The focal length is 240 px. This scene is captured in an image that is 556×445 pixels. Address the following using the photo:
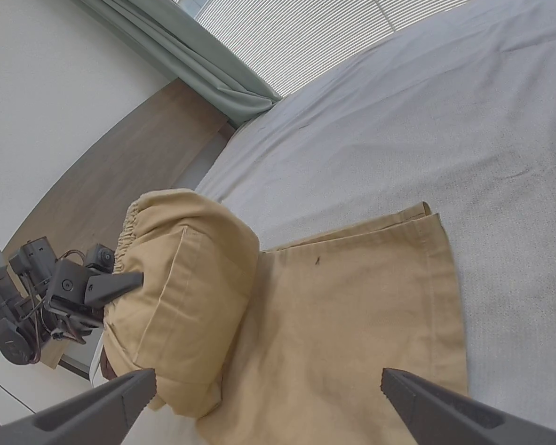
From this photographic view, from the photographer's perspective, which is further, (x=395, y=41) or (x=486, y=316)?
(x=395, y=41)

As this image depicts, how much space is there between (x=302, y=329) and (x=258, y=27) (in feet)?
4.353

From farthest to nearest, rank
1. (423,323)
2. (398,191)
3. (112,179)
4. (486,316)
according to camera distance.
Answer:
1. (112,179)
2. (398,191)
3. (423,323)
4. (486,316)

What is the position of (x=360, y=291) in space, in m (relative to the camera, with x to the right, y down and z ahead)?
(0.074, 0.061, 0.208)

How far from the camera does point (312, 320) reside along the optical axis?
0.223 meters

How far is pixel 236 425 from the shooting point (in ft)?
0.609

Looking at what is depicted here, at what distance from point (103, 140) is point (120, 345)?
3.597 feet

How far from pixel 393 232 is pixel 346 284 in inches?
2.60

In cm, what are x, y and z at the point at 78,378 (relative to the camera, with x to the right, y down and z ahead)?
(-72.4, 54.8, 60.5)

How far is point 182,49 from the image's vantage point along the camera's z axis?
3.485ft

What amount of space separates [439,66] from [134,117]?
120.7 cm

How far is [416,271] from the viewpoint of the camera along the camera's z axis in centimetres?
18.4

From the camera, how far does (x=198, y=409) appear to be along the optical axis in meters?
0.189

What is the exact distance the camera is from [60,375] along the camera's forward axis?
56.7cm

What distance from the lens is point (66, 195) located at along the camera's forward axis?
76.4 cm

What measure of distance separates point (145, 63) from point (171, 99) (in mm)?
311

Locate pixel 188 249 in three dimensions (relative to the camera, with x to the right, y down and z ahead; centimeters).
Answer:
(-7.3, 2.1, 19.1)

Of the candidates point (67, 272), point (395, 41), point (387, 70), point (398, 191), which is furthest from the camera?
point (395, 41)

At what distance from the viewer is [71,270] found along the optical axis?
18.1 cm

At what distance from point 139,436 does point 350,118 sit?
0.681 meters

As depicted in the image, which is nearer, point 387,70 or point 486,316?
point 486,316

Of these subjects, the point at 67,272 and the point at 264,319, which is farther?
the point at 264,319

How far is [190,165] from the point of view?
1.195m
